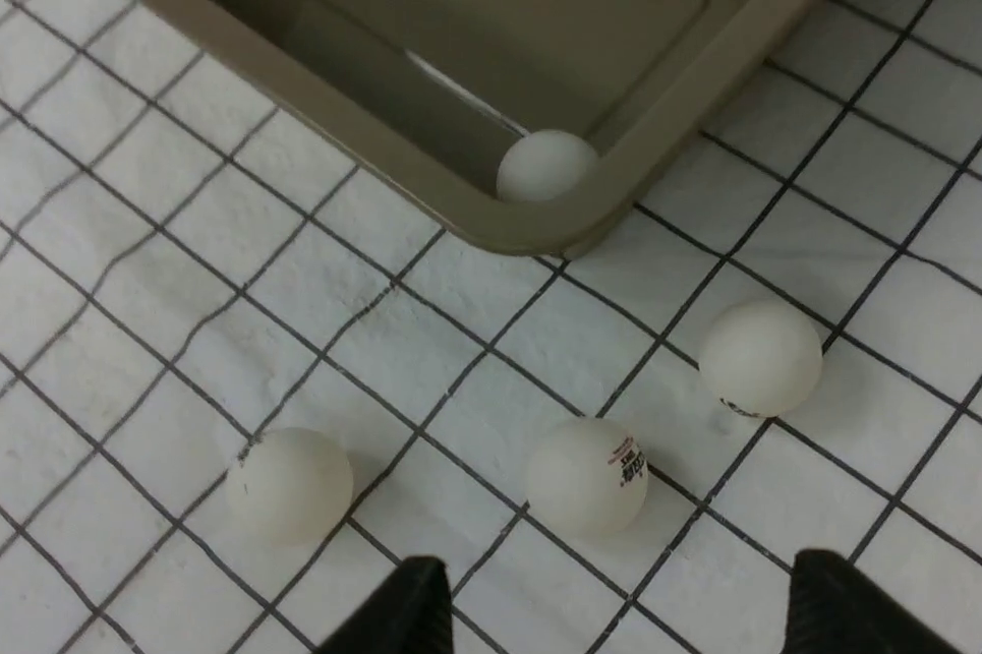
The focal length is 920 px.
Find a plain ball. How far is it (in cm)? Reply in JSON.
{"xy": [292, 474], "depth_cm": 25.6}
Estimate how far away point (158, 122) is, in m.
0.294
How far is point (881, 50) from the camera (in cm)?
27.2
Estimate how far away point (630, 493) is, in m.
0.246
